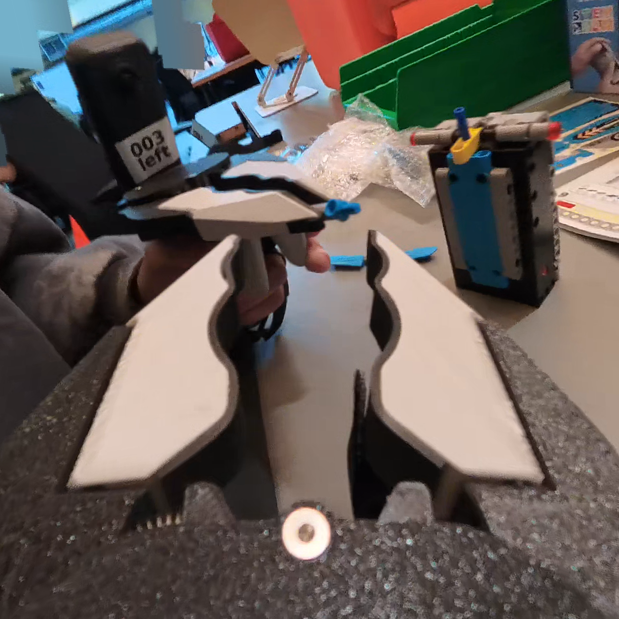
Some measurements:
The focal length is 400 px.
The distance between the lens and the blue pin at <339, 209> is 6.1 inches.
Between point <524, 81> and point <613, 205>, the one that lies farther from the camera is point <524, 81>.
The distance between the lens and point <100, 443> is 2.7 inches.
